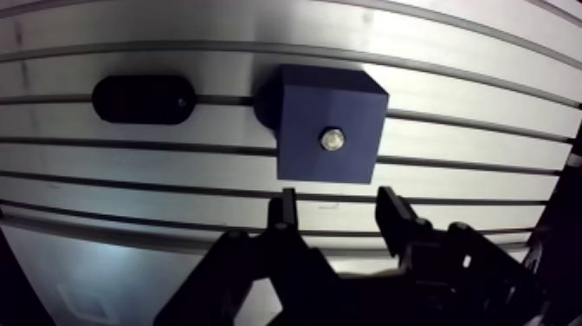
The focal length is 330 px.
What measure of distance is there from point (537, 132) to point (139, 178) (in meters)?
0.47

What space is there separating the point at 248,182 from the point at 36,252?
34.3 centimetres

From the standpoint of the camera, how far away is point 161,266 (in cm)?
38.3

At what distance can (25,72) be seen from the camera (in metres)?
0.27

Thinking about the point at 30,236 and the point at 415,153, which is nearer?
the point at 415,153

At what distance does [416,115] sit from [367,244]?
16.7 cm

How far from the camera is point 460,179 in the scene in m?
0.34

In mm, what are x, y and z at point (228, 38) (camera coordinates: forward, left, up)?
(266, 43, 109)

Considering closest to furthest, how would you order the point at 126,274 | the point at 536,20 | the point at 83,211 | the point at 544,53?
1. the point at 536,20
2. the point at 544,53
3. the point at 83,211
4. the point at 126,274

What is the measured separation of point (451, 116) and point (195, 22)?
26.0 cm

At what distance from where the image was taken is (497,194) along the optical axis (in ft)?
1.16

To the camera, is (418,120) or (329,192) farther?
(329,192)

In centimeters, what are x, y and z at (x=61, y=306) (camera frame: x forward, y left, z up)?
(44.6, 37.2, -24.1)

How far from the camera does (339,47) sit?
27.0 centimetres

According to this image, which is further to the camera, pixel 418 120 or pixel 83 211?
pixel 83 211

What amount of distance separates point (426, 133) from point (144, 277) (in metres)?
0.38

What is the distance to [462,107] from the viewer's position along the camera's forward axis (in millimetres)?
297

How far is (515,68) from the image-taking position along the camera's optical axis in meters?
0.27

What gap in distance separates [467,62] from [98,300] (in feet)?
1.89

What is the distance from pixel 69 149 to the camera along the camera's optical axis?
1.036 feet

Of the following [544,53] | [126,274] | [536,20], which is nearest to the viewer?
[536,20]

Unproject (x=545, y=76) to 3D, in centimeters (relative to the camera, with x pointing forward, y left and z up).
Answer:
(27.5, -30.0, 10.1)

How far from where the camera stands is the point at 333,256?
1.260 feet
